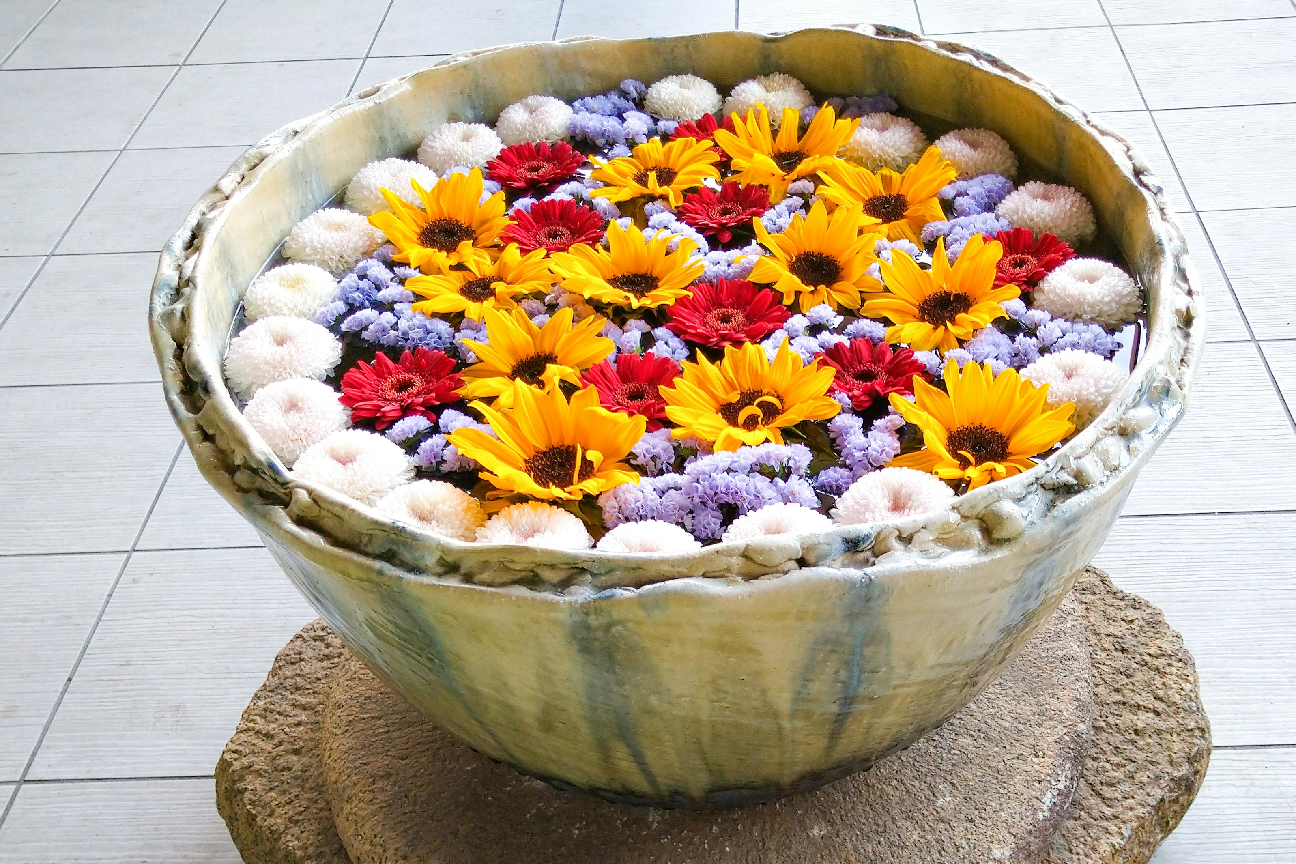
The floating flower arrangement has a depth from the camera of 1.154 m.
The point at (625, 598) has a depth from the camera of 0.964 m.
The yellow sunflower located at (553, 443) has a depth from the camera of 1.077 m.
The bowl rim located at (765, 553) has a depth from the camera of 0.965 m.
The glazed ceramic bowl has a depth from the camera of 0.971 m.
The point at (1219, 469) has a depth from the camera of 1.699 m.
Of the pair the white floor tile located at (1268, 626) and the point at (441, 349), the one farther out is the white floor tile located at (1268, 626).
